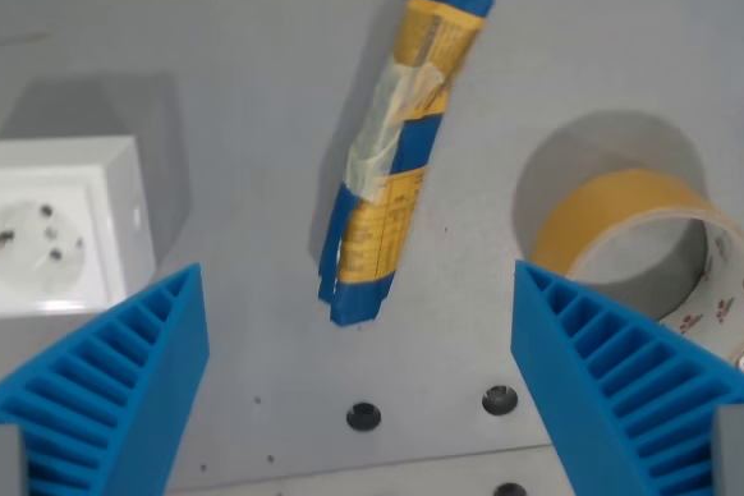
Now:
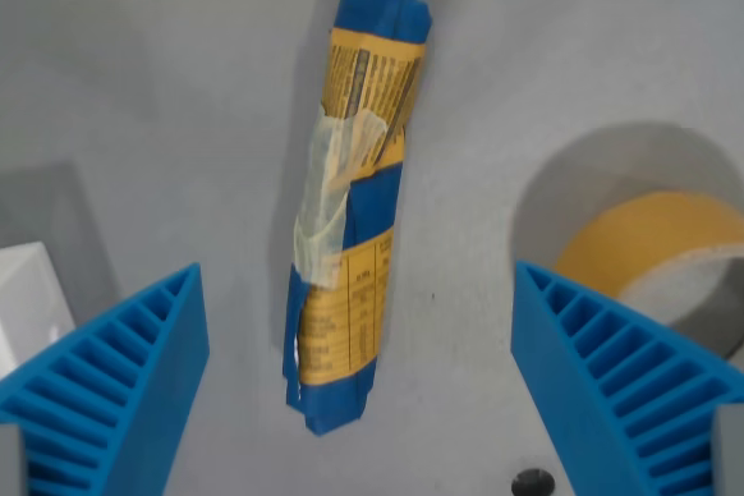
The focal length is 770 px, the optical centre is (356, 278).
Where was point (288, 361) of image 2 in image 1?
[327, 260]
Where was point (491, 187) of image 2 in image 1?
[507, 145]
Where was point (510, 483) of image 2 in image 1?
[481, 397]
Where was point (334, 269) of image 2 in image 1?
[380, 188]
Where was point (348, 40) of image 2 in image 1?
[424, 6]
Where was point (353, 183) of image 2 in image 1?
[406, 122]
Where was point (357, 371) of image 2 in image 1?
[380, 277]
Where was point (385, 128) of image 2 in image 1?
[440, 81]
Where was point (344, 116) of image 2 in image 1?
[413, 65]
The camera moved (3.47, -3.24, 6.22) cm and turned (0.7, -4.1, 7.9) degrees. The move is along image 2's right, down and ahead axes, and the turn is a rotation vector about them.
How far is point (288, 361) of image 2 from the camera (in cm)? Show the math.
Same point in image 1: (327, 260)
Lens distortion: small
With the camera's turn undone = (327, 260) rotated by (-0.7, 4.1, -7.9) degrees = (380, 270)
Disparity in x = 380 - 288 = 92 px
Pixels from centre = 380 - 356 = 24 px
Depth = (focal length * move right - pixels from centre * move ahead) / disparity = (770 * 3.47 - 24 * 6.22) / 92 = (2671.9 - 149.28) / 92 = 2522.62 / 92 = 27.4 cm
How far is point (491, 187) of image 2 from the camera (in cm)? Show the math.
Same point in image 1: (507, 145)
Lens distortion: small
With the camera's turn undone = (507, 145) rotated by (-0.7, 4.1, -7.9) degrees = (545, 129)
Disparity in y = 129 - 187 = -58 px
Pixels from centre = 129 - 278 = -149 px
Depth = (focal length * move down - pixels from centre * move ahead) / disparity = (770 * (-3.24) - (-149) * 6.22) / (-58) = (-2494.8 - (-926.78)) / (-58) = -1568.02 / (-58) = 27.0 cm
